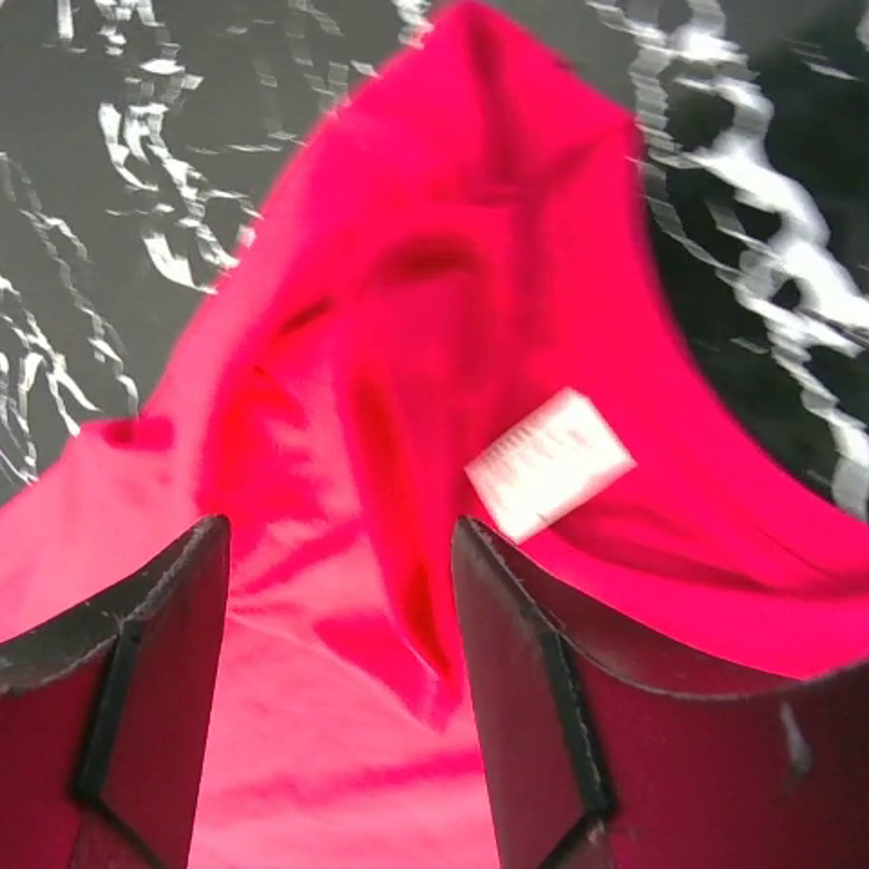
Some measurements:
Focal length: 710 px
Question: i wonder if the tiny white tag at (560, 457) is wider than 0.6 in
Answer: yep

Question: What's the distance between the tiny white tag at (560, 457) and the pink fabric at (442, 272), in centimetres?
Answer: roughly 6.8 cm

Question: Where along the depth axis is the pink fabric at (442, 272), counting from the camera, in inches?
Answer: roughly 7.0 in

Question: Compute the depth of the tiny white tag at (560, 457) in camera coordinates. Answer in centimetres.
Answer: roughly 20.8 cm

